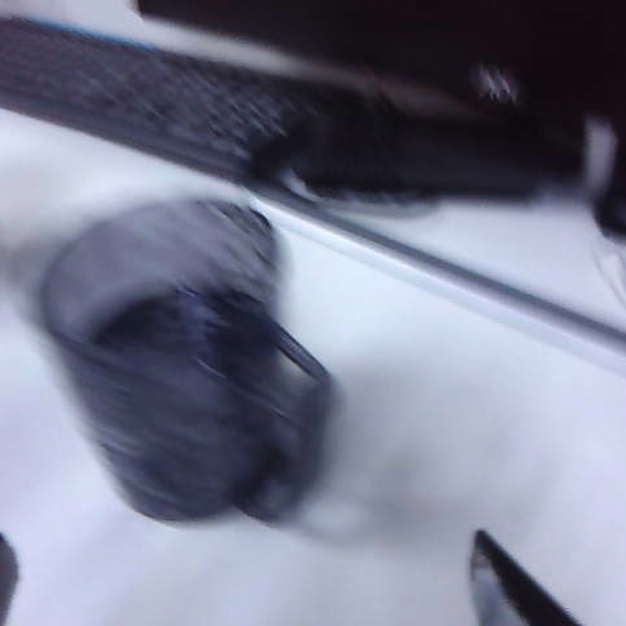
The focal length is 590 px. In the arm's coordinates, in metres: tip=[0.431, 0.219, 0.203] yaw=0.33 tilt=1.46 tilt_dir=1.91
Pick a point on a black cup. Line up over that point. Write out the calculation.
Black cup: pixel (210, 377)
Going straight down, the gripper lands: below the picture
Error right in the picture ~ -0.018 m
Error up in the picture ~ 0.068 m
Picture right, in the arm's axes = (cos(yaw), sin(yaw)) = (cos(0.33), sin(0.33)) = (0.946, 0.324)
Picture up, in the arm's axes = (-sin(yaw), cos(yaw)) = (-0.324, 0.946)
Move = error right * picture right + error up * picture up = -0.018 * (0.946, 0.324) + 0.068 * (-0.324, 0.946) = (-0.039, 0.058) m
New position = tip + move = (0.431, 0.219) + (-0.039, 0.058) = (0.392, 0.277) m
Length of the move = sqrt((-0.039)**2 + 0.058**2) = 0.070 m
Lined up already (within 0.02 m)? 0.070 >= 0.02, so no
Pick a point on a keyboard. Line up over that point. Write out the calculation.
Keyboard: pixel (217, 118)
Going straight down, the gripper lands: below the picture
Error right in the picture ~ -0.056 m
Error up in the picture ~ 0.354 m
Picture right, in the arm's axes = (cos(yaw), sin(yaw)) = (cos(0.33), sin(0.33)) = (0.946, 0.324)
Picture up, in the arm's axes = (-sin(yaw), cos(yaw)) = (-0.324, 0.946)
Move = error right * picture right + error up * picture up = -0.056 * (0.946, 0.324) + 0.354 * (-0.324, 0.946) = (-0.168, 0.317) m
New position = tip + move = (0.431, 0.219) + (-0.168, 0.317) = (0.263, 0.536) m
Length of the move = sqrt((-0.168)**2 + 0.317**2) = 0.359 m
Lined up already (within 0.02 m)? 0.359 >= 0.02, so no
